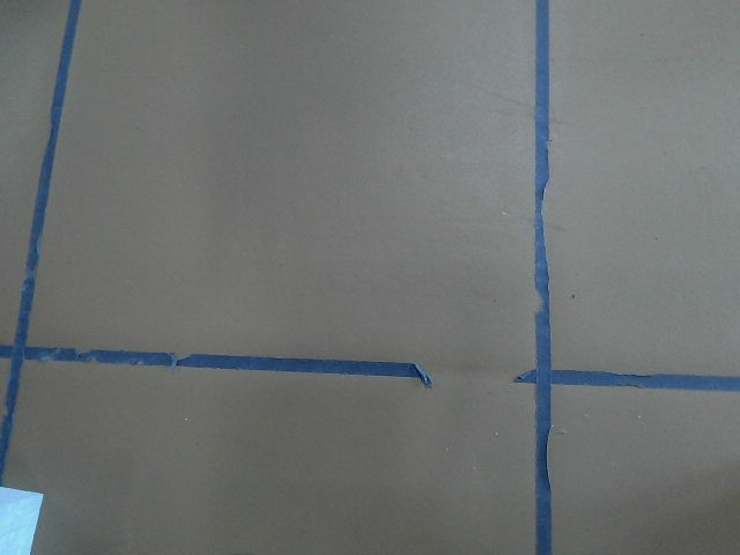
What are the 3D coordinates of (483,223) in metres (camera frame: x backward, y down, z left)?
(-0.398, -0.039, -0.084)

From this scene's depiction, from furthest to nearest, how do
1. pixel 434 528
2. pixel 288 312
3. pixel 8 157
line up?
1. pixel 8 157
2. pixel 288 312
3. pixel 434 528

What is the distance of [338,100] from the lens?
1.404ft

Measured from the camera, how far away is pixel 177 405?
394 mm

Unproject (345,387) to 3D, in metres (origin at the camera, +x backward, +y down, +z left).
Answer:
(-0.385, 0.081, 0.019)

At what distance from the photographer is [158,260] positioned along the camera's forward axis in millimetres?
416

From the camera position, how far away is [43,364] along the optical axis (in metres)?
0.409

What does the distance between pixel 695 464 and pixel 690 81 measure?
27.9 centimetres

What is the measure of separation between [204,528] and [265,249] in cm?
20.5

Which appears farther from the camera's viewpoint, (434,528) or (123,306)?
(123,306)

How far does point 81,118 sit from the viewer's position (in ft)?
1.464

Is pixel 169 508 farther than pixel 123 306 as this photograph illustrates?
No

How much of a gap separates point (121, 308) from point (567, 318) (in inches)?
13.09

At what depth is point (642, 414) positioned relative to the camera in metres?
0.364

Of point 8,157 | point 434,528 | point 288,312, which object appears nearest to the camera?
point 434,528

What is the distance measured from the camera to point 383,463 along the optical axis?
1.225ft

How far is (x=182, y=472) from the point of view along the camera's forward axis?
0.385m

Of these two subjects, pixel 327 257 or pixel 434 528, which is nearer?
pixel 434 528

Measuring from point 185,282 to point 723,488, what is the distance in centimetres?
40.3

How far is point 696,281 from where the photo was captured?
1.235ft

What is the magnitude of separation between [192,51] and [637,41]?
359 millimetres

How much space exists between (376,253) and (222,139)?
15.8cm

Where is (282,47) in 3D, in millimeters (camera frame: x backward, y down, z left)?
(-441, -188, 73)
